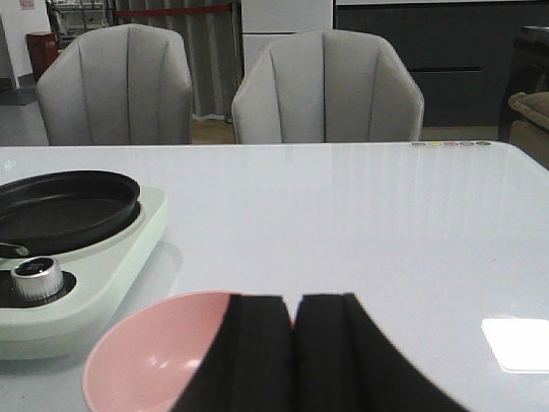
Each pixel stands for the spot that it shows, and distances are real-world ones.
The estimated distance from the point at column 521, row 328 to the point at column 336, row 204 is 29.5 centimetres.
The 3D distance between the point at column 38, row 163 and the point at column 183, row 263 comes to 46.2 centimetres.
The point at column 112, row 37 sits 163.1 centimetres from the camera.
